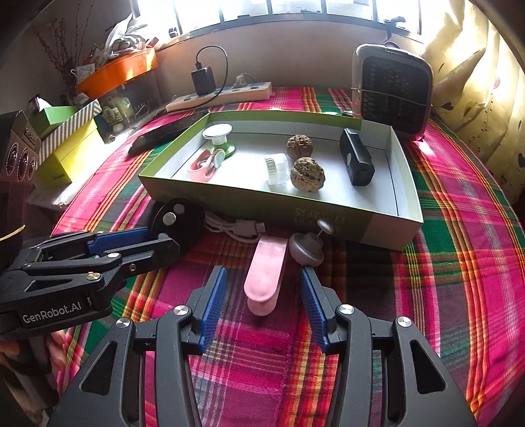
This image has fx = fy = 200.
(1) To group a napkin with the orange tray near (124, 73), which side of the photo, left or right, should it be placed on?
(A) right (B) left
Solution: (B)
(2) Towing the pink clip near (266, 269) and the small heater near (392, 82) away from the lens together, is the small heater near (392, 82) the trailing one?
(A) yes (B) no
Solution: (B)
